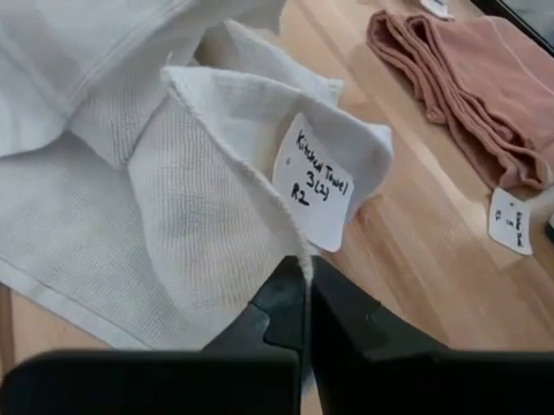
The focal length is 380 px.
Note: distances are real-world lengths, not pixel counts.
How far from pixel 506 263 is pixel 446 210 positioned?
54 millimetres

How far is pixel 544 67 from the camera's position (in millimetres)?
429

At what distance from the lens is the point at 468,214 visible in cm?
27.4

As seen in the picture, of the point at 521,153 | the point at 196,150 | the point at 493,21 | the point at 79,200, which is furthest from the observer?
the point at 493,21

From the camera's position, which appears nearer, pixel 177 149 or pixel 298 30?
pixel 177 149

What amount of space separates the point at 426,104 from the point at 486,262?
0.147 metres

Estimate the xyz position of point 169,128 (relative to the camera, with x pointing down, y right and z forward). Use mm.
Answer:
(-33, -45, 155)

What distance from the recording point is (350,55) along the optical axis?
13.42 inches

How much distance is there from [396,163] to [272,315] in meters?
0.237

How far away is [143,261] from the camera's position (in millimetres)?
180

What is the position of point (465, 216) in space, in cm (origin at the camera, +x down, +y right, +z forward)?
(0.6, 13.8, 27.3)

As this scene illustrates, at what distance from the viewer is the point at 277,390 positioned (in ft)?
0.114

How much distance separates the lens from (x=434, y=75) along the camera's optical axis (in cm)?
33.0

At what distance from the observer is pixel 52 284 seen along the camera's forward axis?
16.2cm

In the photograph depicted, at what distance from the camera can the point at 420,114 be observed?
32.5cm

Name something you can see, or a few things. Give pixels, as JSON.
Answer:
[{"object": "small white paper tag", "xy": [320, 183]}]

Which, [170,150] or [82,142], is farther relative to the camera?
[82,142]

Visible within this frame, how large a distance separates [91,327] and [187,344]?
4.1 centimetres
